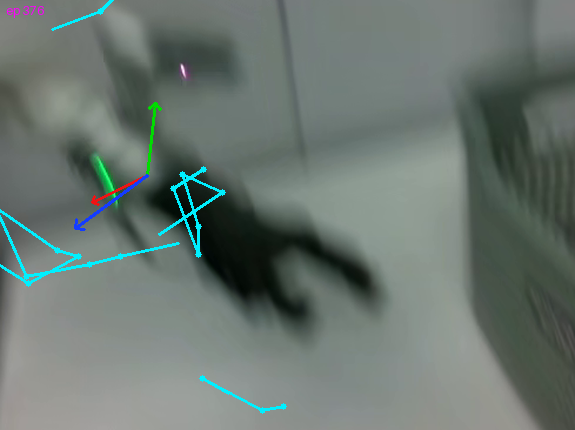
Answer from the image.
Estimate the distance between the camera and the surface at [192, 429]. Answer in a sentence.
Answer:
The range from the camera to the surface at [192, 429] is 0.481 m.
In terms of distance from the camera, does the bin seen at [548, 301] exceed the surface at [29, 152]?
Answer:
Nope.
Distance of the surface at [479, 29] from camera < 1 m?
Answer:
Yep.
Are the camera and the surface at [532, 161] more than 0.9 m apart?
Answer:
Nope.
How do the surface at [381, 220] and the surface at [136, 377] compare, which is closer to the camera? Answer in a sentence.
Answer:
Of the surface at [381, 220] and the surface at [136, 377], the one in front from the camera's view is the surface at [136, 377].
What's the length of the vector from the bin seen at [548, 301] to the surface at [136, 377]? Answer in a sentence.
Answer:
The bin seen at [548, 301] and the surface at [136, 377] sit about 0.300 m from each other.
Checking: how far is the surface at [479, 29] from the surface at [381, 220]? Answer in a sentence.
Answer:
The distance separating the surface at [479, 29] and the surface at [381, 220] is roughly 0.270 m.
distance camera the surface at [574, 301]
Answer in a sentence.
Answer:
The distance between the lens and the surface at [574, 301] is 0.357 m.
